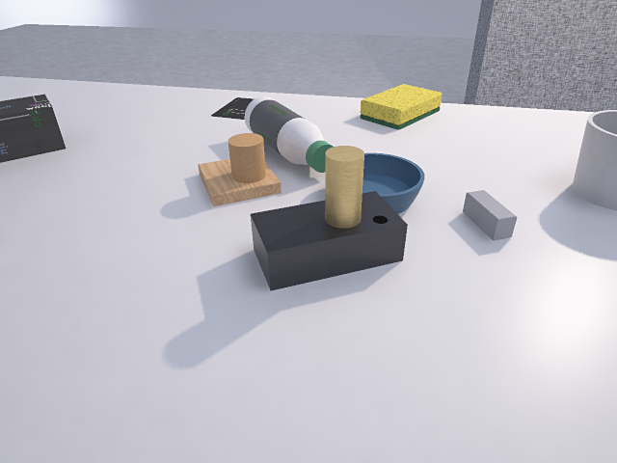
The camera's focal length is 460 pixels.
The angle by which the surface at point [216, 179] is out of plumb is 90 deg.
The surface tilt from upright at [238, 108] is 90 deg.
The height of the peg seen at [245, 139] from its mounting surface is 3.8 centimetres.
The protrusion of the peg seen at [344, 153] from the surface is 5.3 centimetres.
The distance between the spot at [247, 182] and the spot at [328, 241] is 15.1 centimetres.
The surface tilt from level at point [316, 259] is 90 deg.
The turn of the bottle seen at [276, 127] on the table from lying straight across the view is 60 deg.
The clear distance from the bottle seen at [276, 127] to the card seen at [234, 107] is 6.2 centimetres.
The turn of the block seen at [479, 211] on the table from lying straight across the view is 75 deg.
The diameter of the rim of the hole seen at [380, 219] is 1.2 centimetres.
